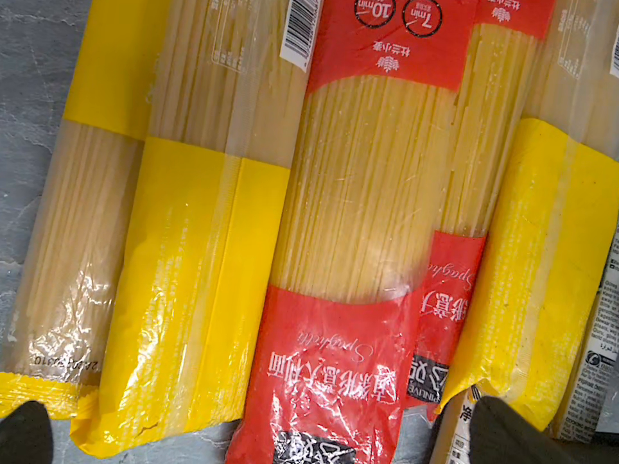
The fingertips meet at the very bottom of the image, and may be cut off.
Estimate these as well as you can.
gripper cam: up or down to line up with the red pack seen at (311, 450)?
down
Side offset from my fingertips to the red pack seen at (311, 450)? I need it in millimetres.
right 25 mm
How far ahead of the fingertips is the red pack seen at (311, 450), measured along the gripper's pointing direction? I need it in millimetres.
approx. 73 mm
